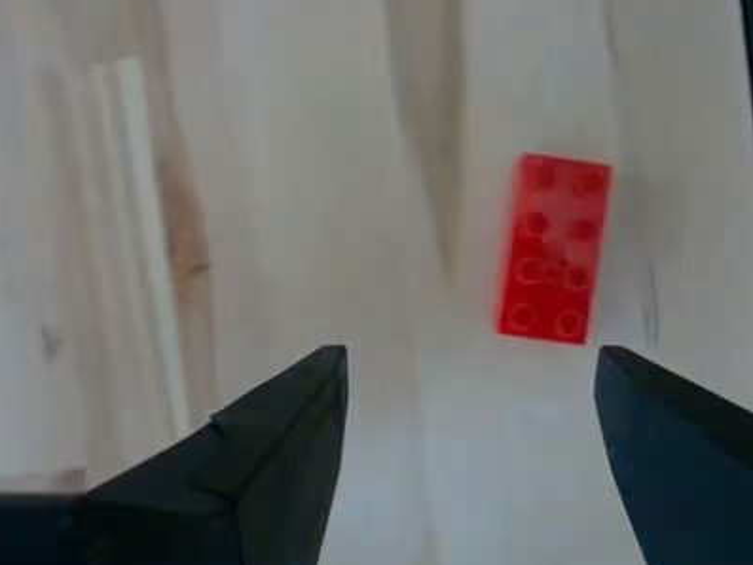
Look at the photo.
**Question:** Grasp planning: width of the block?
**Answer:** 3.2 cm

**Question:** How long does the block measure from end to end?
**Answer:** 6.4 cm

